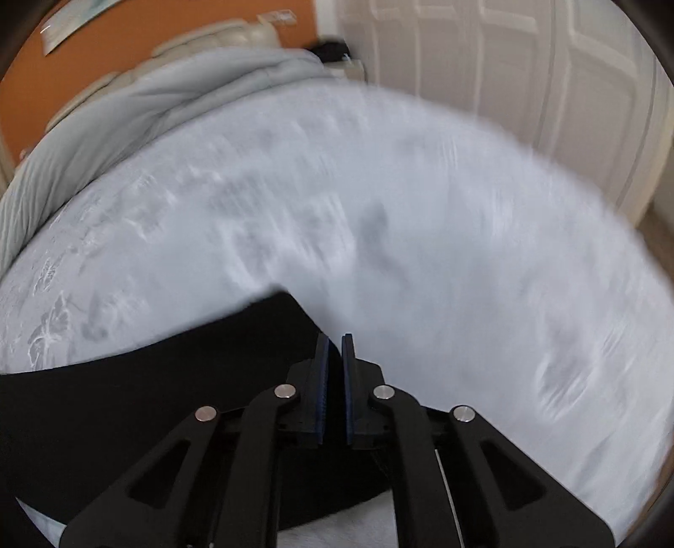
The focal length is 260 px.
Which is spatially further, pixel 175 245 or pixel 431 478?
pixel 175 245

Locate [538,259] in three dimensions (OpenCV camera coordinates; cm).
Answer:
(16.7, -1.2, 16.4)

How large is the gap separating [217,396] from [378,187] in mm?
219

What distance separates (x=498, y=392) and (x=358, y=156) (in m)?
0.278

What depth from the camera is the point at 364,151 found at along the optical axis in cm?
29.6

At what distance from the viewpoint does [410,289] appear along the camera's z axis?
16.0 centimetres

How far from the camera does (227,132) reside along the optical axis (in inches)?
17.77

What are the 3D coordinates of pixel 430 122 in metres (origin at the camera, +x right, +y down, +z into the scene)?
(0.164, -0.260, 0.371)

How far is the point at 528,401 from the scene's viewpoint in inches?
4.01

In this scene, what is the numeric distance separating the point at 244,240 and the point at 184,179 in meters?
0.219

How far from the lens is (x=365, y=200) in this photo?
22.5 centimetres

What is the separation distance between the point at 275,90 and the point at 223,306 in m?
0.882

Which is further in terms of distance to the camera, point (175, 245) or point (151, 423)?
point (175, 245)

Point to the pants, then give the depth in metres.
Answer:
(168, 379), 0.128 metres

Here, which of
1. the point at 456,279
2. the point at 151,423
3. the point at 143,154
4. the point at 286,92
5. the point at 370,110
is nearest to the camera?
the point at 151,423

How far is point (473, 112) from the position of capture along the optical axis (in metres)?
0.906

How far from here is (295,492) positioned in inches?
3.41

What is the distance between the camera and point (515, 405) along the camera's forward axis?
0.103 meters
